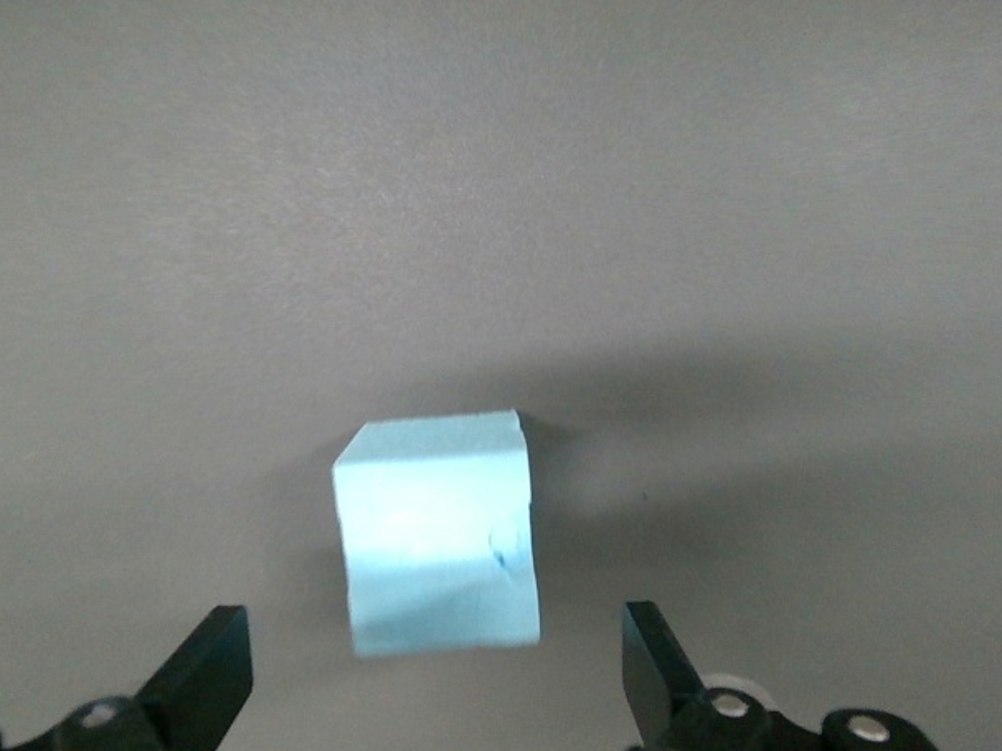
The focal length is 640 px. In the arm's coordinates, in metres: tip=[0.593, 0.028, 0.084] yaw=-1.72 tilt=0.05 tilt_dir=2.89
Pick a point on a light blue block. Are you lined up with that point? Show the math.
Light blue block: pixel (431, 491)
Where the gripper would land: (444, 601)
Offset right in the picture ≈ -0.003 m
Offset up in the picture ≈ 0.033 m
Picture right, in the arm's axes = (cos(yaw), sin(yaw)) = (cos(-1.72), sin(-1.72)) = (-0.149, -0.989)
Picture up, in the arm's axes = (-sin(yaw), cos(yaw)) = (0.989, -0.149)
Move = offset right × picture right + offset up × picture up = -0.003 × (-0.149, -0.989) + 0.033 × (0.989, -0.149) = (0.033, -0.002) m
Goal = tip + move = (0.593, 0.028) + (0.033, -0.002) = (0.626, 0.026) m
Length of the move = √(0.033² + (-0.002)²) = 0.033 m
Lined up (within 0.02 m)? 0.033 ≥ 0.02, so no
